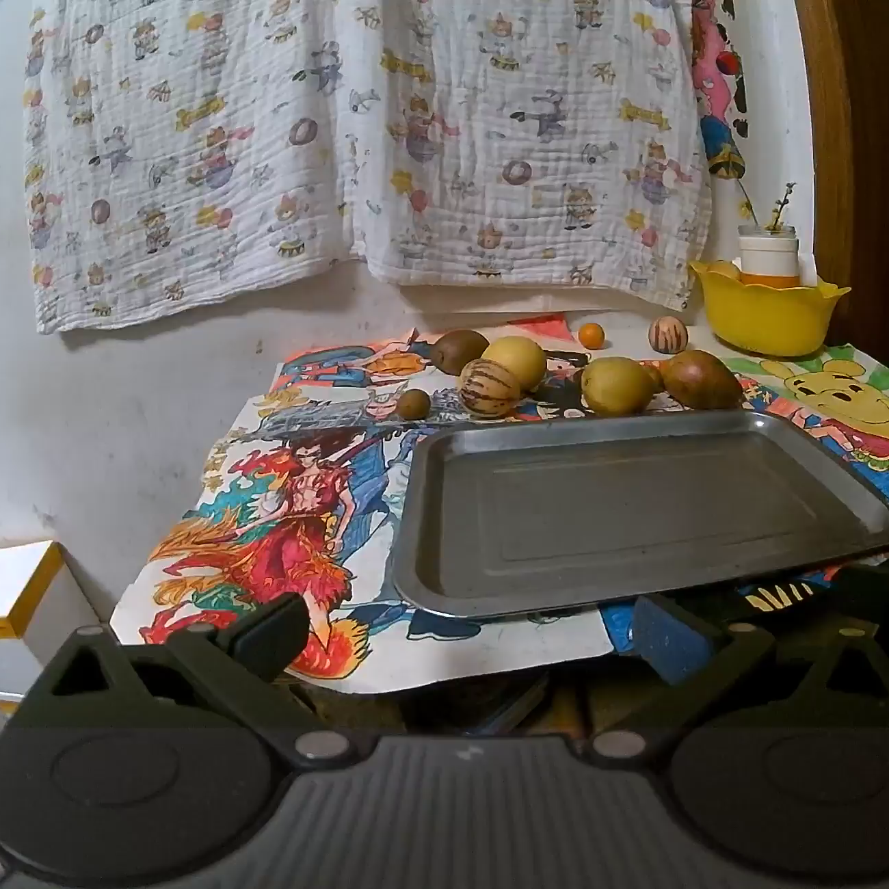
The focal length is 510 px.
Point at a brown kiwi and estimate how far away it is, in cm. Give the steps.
Pixel: (456, 347)
Endpoints: (436, 367), (477, 332)
Size in pixels = √((477 - 436)² + (367 - 332)²) = 54 px
Physical size ≈ 5.7 cm
Depth = focal length × physical size / size in pixels = 510 × 5.7 / 54 = 53.8 cm
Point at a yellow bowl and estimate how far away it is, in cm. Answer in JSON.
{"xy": [760, 319], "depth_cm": 51.4}
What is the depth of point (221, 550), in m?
0.29
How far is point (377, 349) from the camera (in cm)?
63.6
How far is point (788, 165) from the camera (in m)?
0.56
